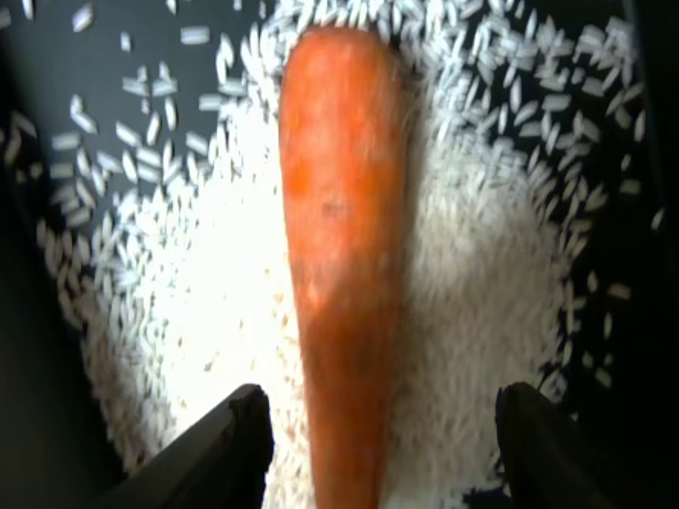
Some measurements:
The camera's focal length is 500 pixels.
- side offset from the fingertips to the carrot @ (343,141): Left by 0.007 metres.
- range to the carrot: 0.103 metres.
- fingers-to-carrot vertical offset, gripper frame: Up by 0.044 metres.
